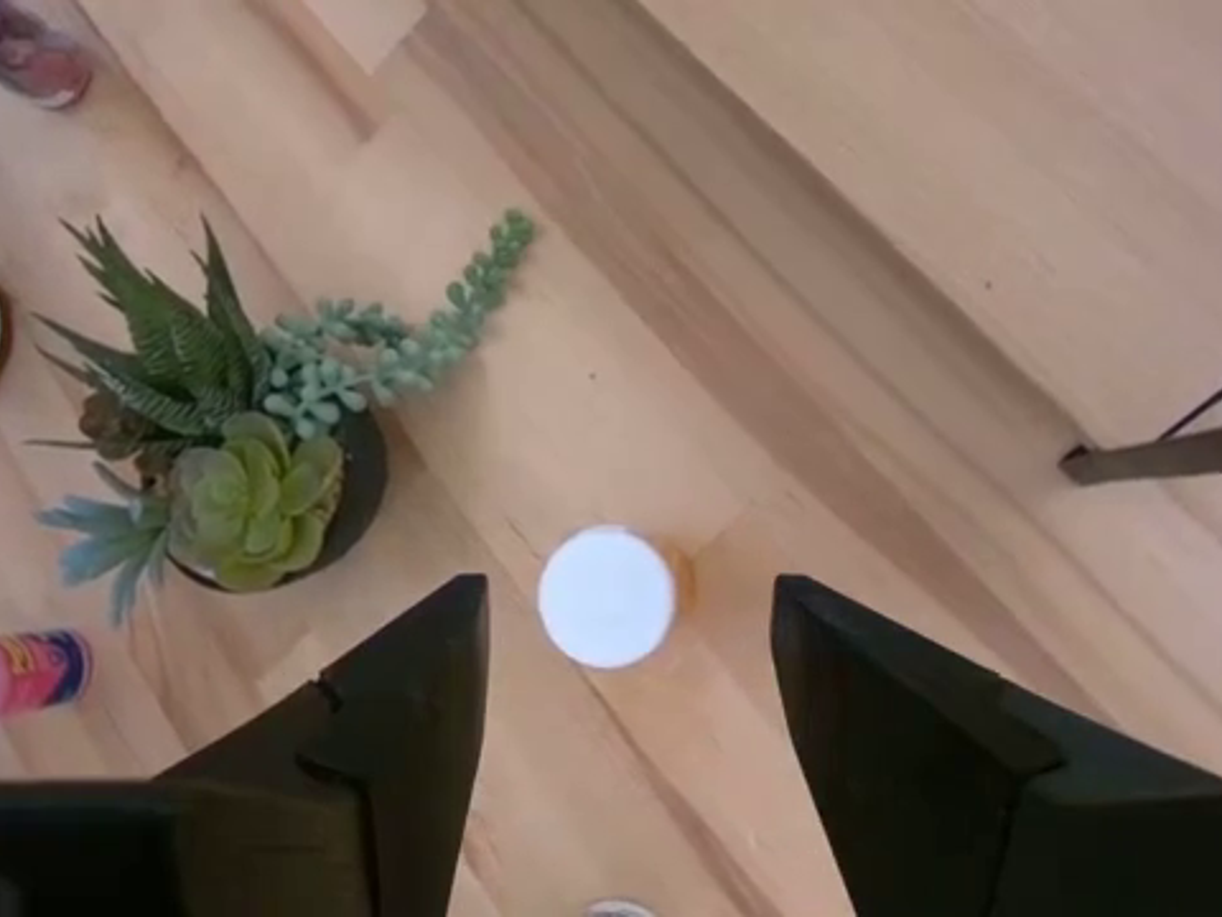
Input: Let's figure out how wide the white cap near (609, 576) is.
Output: I'd put it at 0.044 metres.
